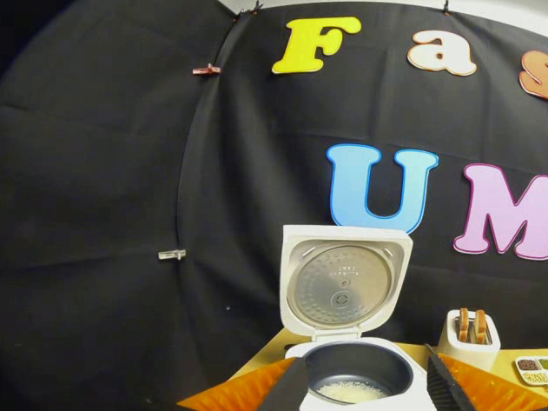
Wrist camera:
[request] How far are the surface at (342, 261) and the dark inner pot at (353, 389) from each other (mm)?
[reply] roughly 306 millimetres
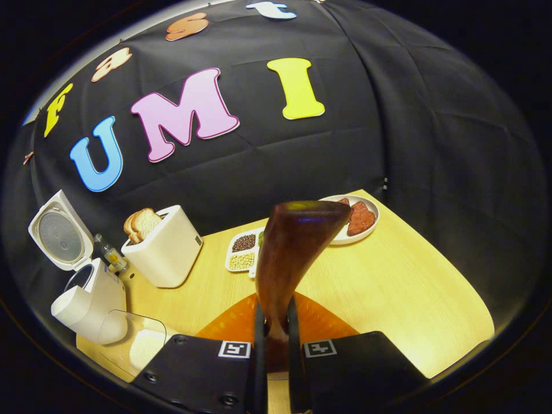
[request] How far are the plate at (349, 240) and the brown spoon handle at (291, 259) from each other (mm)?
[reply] roughly 335 millimetres
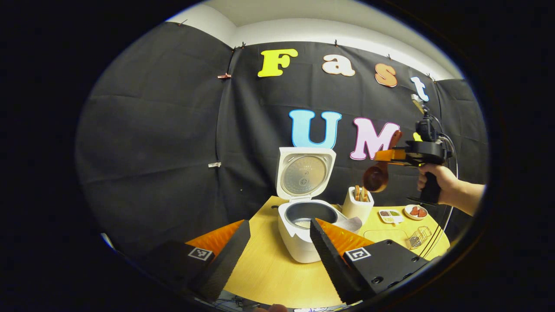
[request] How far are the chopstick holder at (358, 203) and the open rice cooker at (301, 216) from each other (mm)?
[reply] roughly 269 millimetres
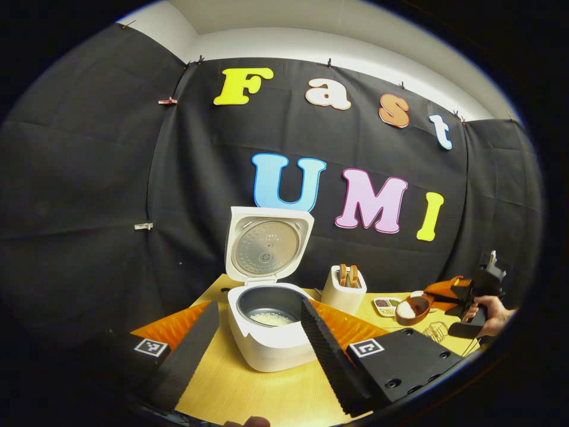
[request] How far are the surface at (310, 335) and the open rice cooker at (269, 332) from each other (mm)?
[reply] roughly 259 millimetres
